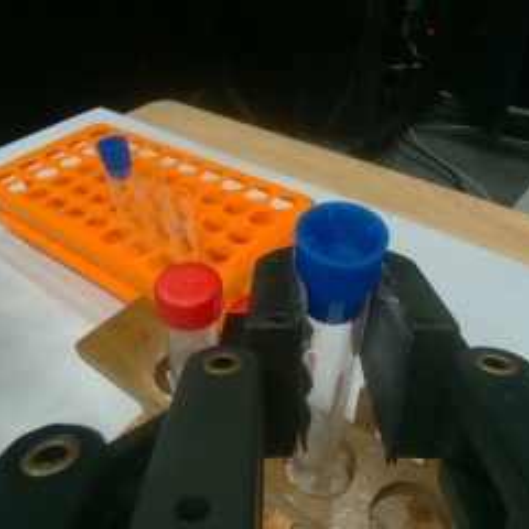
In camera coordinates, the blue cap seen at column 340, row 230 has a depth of 8 cm.
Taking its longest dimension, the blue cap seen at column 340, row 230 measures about 2 cm.
